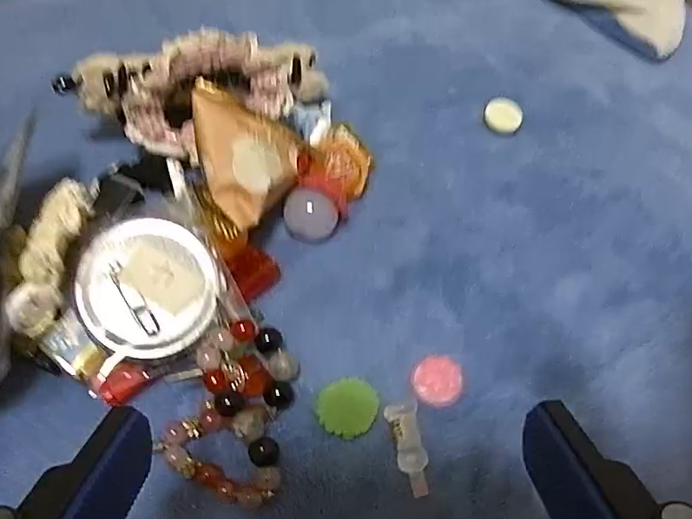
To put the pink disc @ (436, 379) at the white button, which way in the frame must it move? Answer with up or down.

up

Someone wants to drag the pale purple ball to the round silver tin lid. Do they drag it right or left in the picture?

left

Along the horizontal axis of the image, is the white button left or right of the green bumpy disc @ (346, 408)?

right

